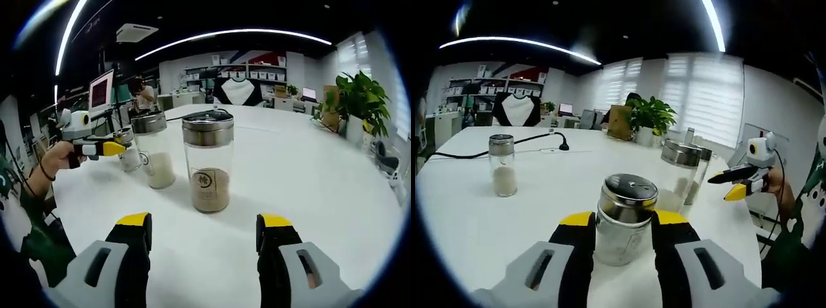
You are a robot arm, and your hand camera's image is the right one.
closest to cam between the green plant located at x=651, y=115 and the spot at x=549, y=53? The nearer one is the green plant located at x=651, y=115.
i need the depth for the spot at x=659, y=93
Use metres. 2.551 m from the camera.
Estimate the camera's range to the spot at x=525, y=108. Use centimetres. Depth: 86.0 cm.
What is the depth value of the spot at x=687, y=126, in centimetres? About 224.1 cm from the camera.
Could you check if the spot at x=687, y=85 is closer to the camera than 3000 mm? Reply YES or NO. YES
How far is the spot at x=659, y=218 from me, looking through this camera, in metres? Roughly 0.091 m.
